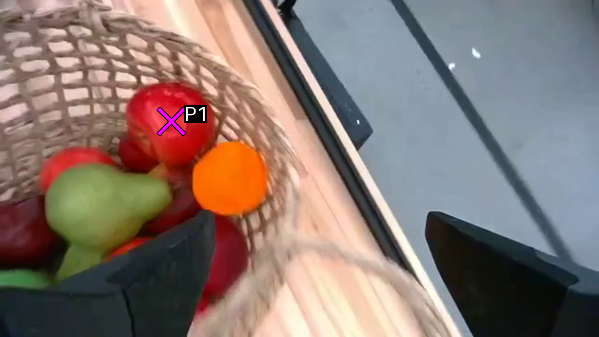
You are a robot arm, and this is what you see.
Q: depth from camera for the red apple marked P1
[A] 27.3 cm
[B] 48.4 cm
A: [A] 27.3 cm
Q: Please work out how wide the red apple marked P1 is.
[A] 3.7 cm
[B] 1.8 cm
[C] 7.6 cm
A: [C] 7.6 cm
